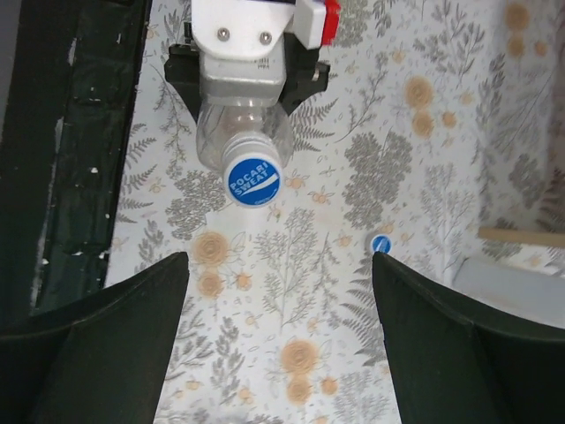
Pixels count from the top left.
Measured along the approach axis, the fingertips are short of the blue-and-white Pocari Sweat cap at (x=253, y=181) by 3.5 cm.
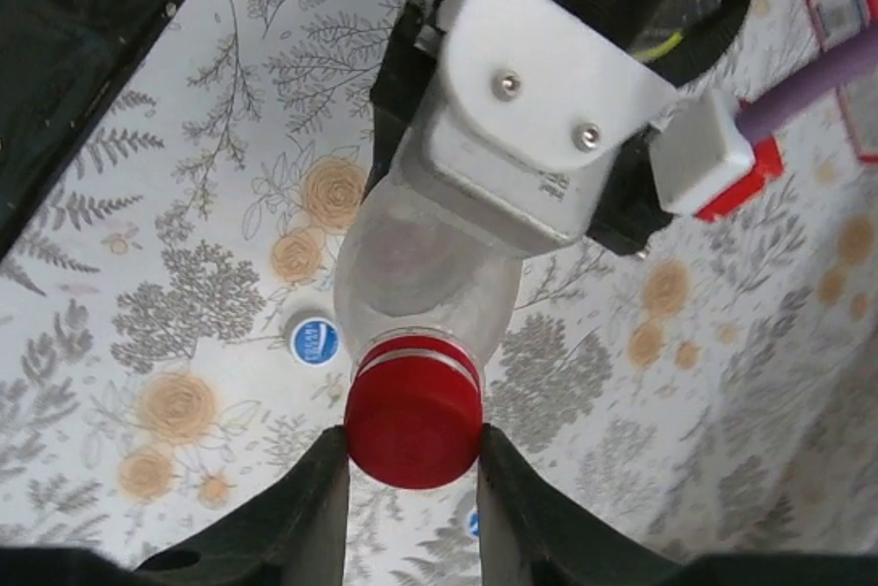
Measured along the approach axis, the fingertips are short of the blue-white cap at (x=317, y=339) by 15.4 cm.
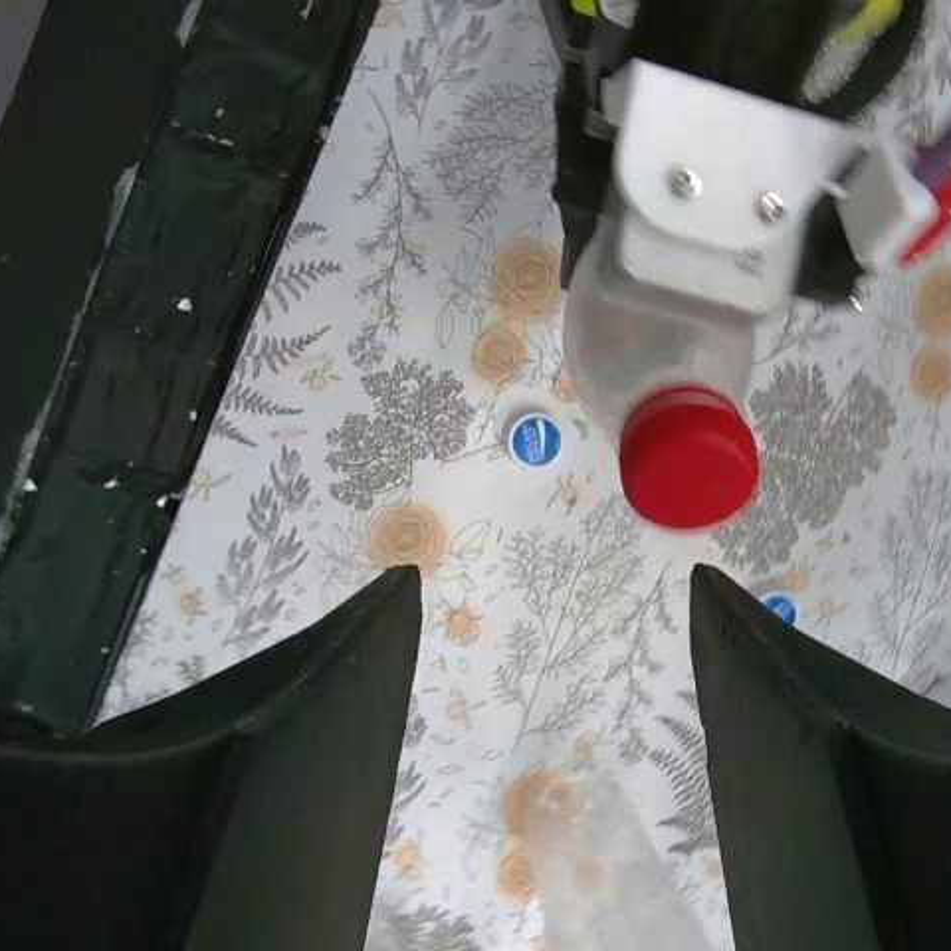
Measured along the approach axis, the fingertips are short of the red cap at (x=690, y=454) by 3.8 cm.
